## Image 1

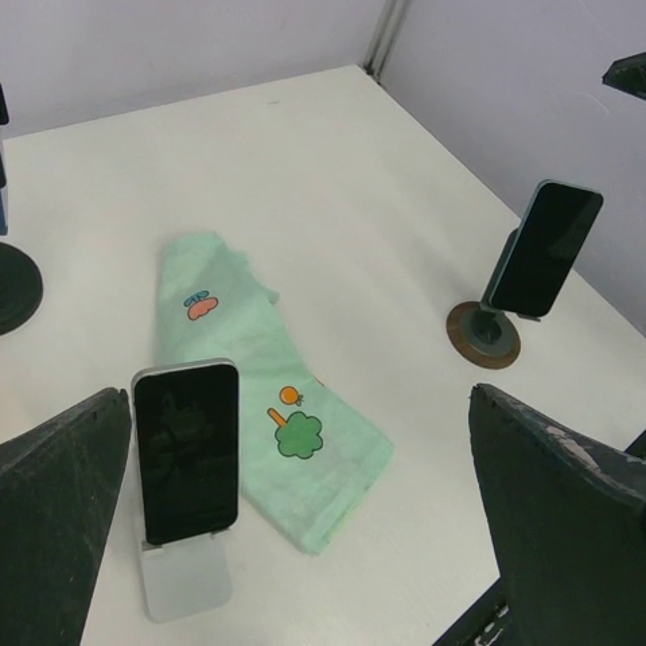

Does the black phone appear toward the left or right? Left
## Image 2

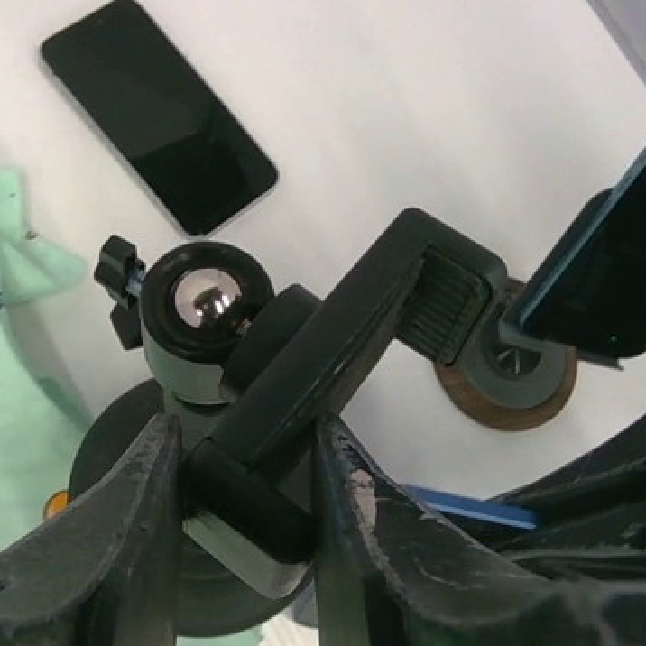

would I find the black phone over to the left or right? Left
